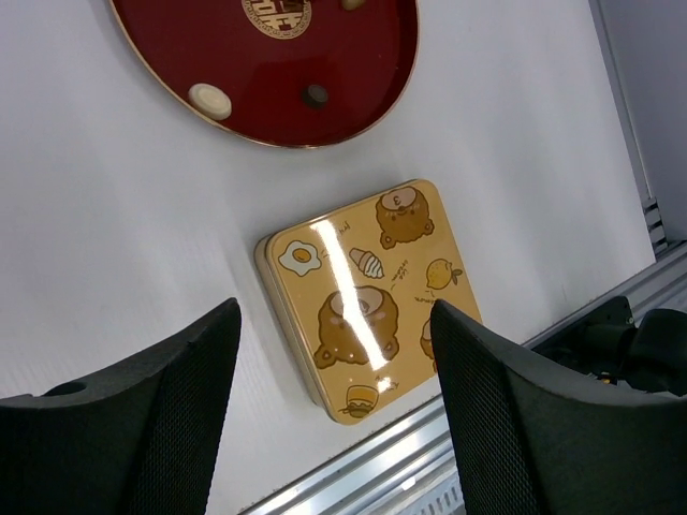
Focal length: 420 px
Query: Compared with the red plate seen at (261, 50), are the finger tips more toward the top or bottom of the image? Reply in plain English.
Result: The finger tips are closer to the bottom edge than the red plate seen at (261, 50).
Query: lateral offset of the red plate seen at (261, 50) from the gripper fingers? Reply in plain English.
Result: Lining my fingers up with the red plate seen at (261, 50) takes a sideways move of 7.4 centimeters to the left.
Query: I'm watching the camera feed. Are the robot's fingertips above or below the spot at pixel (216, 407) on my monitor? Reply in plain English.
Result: In the image, the robot's fingertips are above the spot at pixel (216, 407).
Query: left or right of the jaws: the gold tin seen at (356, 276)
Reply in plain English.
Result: To reach the gold tin seen at (356, 276), the hand has to go right.
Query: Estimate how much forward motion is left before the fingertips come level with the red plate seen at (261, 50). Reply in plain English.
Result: For the fingertips to be even with the red plate seen at (261, 50), the arm must advance 33.3 centimeters.
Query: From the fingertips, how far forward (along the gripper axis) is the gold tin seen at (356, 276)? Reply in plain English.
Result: The forward offset of the gold tin seen at (356, 276) from the gripper's fingertips along the gripper's pointing direction is 14.5 centimeters.
